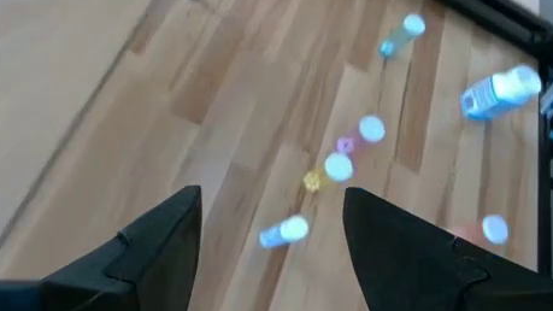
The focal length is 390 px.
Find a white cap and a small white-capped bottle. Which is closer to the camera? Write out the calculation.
White cap: at (495, 226), depth ≈ 40.0 cm
Small white-capped bottle: at (505, 91), depth ≈ 48.1 cm
Compare the depths: 40.0 < 48.1
Closer to the camera: white cap
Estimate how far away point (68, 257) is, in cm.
33.0
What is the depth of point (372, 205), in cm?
9.2
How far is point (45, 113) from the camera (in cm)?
22.1
